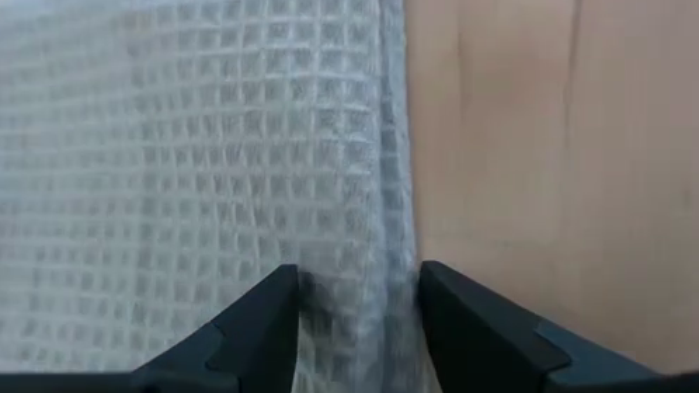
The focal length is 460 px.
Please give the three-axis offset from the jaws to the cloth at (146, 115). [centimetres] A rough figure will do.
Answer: 6 cm left / 3 cm up / 5 cm forward
